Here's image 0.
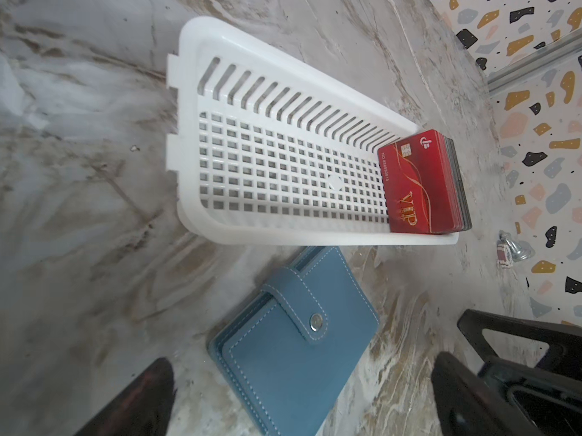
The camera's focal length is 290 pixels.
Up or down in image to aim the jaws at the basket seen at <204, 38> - Up
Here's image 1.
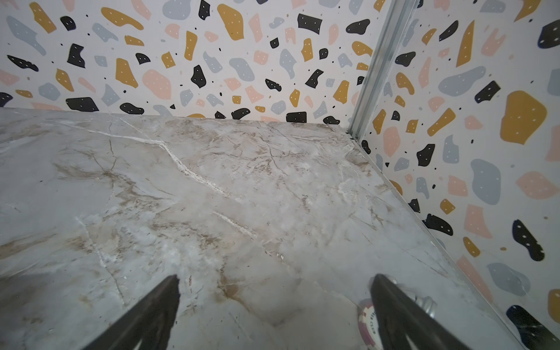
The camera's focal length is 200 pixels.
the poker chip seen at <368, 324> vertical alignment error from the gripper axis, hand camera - Down 110 mm
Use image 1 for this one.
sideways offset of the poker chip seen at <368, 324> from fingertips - Right 87 mm
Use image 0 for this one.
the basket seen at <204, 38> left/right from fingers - Left 45 mm
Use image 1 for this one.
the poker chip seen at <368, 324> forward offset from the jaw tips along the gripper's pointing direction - 41 mm
